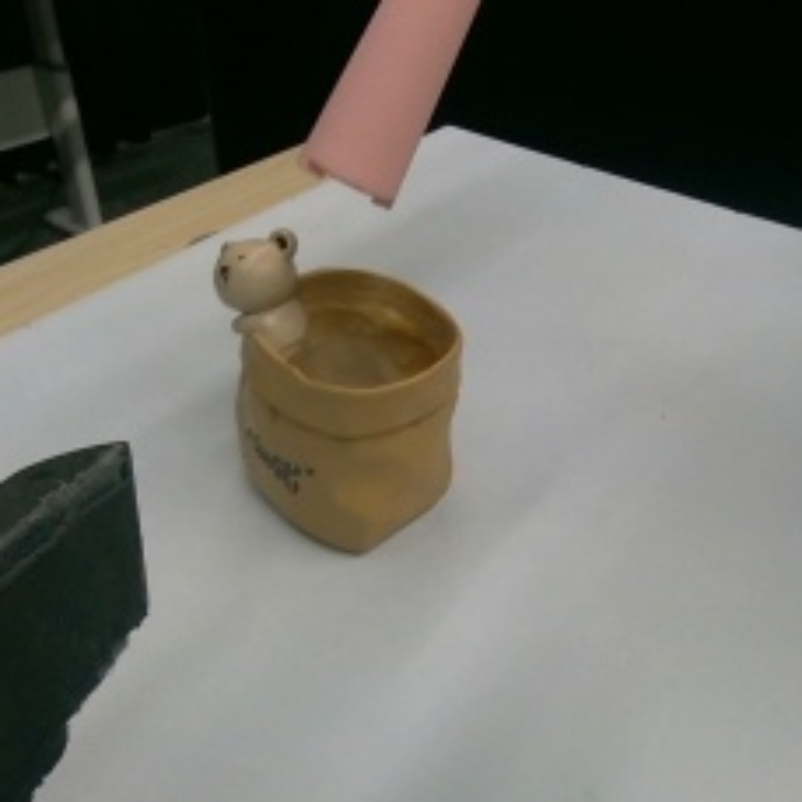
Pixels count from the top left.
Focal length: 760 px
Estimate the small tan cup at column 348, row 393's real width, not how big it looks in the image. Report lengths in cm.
7.4 centimeters
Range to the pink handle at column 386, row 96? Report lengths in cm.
19.6 centimeters
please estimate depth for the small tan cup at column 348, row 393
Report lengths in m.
0.236 meters
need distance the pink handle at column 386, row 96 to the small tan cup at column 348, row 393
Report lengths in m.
0.087 meters
